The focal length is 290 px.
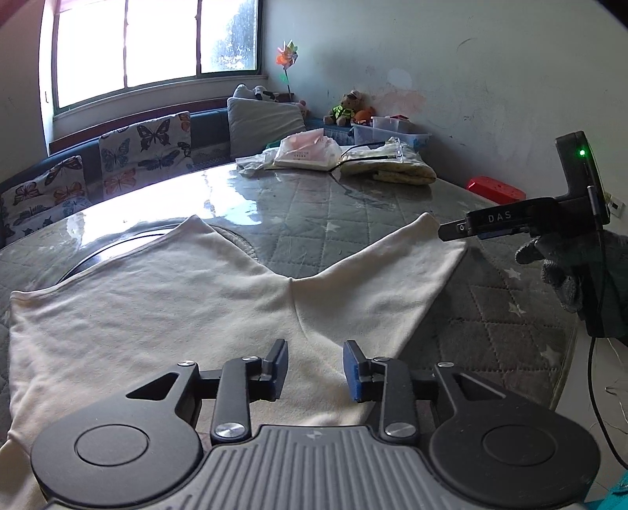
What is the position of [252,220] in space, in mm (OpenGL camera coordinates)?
(-84, 72, -374)

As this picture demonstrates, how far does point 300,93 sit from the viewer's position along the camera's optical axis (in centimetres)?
221.5

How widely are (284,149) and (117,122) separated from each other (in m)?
1.85

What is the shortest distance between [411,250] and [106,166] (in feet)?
5.81

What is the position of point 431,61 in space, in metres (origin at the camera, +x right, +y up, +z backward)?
(0.693, 1.288, -1.296)

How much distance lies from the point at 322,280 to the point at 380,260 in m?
0.08

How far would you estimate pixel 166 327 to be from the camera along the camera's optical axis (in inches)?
8.56

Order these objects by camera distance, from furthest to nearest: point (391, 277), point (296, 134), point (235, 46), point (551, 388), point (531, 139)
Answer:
point (235, 46)
point (531, 139)
point (296, 134)
point (391, 277)
point (551, 388)

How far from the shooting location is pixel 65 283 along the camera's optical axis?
0.816 feet

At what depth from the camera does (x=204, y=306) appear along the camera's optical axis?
0.24 metres

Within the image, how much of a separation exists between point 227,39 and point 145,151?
5.685ft

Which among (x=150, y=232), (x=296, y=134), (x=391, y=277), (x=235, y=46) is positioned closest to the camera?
(x=391, y=277)

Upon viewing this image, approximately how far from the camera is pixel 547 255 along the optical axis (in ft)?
0.64

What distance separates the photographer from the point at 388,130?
4.810ft

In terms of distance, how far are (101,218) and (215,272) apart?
0.31m

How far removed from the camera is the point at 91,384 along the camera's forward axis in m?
0.16

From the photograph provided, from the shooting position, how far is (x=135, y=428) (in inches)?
2.10

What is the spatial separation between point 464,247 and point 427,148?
1.58 metres

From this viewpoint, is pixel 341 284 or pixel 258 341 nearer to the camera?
pixel 258 341

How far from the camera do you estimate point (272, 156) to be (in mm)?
580

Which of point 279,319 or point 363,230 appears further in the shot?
point 363,230

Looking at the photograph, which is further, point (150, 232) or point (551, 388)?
point (150, 232)

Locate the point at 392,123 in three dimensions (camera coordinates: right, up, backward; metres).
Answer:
(0.441, 0.876, -1.476)
